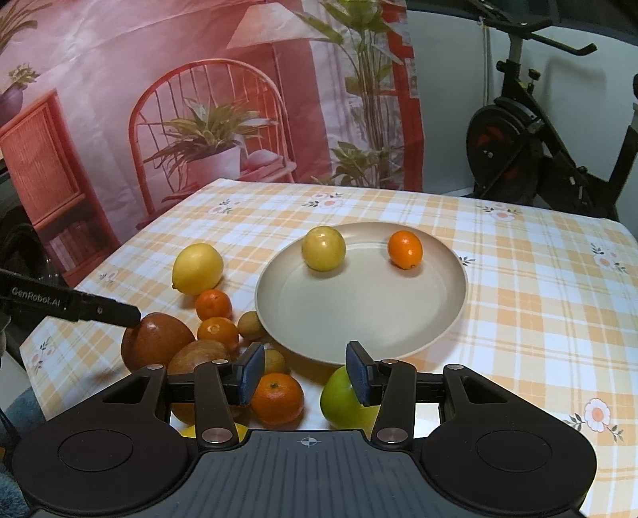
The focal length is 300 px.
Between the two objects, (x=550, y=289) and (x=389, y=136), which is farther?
(x=389, y=136)

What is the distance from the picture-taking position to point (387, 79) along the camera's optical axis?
758 millimetres

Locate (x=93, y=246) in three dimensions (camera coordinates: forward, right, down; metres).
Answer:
(0.636, -0.556, -0.083)

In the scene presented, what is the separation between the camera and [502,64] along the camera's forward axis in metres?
0.76

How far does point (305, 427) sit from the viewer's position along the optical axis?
0.633ft

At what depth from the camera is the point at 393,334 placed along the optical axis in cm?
23.9

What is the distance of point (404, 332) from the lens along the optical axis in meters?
0.24

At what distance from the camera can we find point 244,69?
594 millimetres

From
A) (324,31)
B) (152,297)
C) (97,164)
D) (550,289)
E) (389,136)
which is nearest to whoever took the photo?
(550,289)

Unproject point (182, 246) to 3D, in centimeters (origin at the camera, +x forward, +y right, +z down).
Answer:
(44.1, -19.3, -5.0)

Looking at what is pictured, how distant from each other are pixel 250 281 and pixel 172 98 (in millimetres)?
545

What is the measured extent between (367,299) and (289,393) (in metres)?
0.13

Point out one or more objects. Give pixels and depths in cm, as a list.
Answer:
- green apple (343, 403): 16.4 cm
- yellow fruit (323, 248): 29.9 cm
- plate (359, 303): 27.5 cm

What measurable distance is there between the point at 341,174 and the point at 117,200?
0.65 meters

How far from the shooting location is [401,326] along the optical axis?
0.24 meters

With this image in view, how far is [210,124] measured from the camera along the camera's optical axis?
25.16 inches

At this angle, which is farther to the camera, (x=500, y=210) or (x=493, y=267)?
(x=500, y=210)

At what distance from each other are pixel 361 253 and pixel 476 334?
0.517 feet
